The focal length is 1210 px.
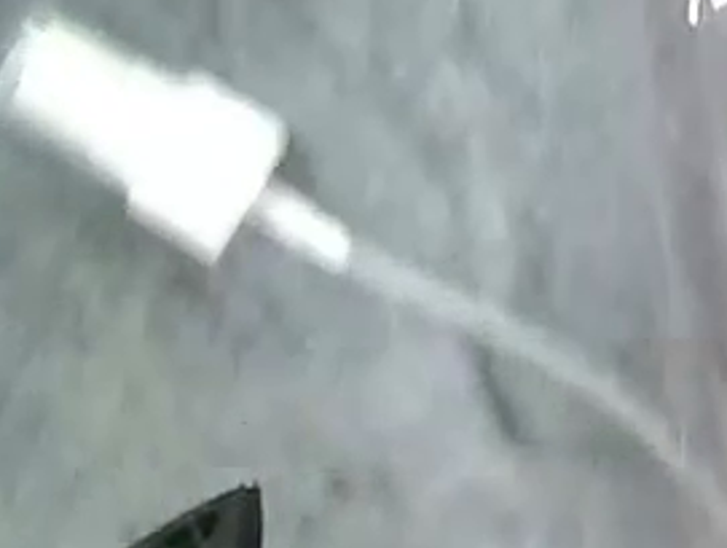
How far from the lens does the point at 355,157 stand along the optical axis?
19.9cm

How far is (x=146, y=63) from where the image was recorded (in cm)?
19.5

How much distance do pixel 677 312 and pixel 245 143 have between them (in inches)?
3.11

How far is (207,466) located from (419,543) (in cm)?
4.1

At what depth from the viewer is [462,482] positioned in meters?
0.215

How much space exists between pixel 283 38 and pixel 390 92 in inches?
0.75

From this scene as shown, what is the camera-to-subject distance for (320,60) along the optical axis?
19.6 centimetres

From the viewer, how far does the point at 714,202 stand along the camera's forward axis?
0.665 ft

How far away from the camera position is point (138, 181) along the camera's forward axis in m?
0.197

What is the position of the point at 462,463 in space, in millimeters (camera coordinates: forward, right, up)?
(214, 18, -34)

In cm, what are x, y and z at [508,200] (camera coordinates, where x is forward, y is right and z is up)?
(20.0, 2.4, 1.2)

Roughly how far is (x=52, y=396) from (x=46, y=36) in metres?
0.060

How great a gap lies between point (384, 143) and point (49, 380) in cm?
7.0

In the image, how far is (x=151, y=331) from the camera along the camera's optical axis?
0.677ft

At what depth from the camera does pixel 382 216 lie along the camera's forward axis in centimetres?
20.0

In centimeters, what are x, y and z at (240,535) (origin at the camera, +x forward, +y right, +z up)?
(12.0, -1.2, -2.6)

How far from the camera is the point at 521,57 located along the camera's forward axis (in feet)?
0.644

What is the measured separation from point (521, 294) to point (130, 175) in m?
0.068
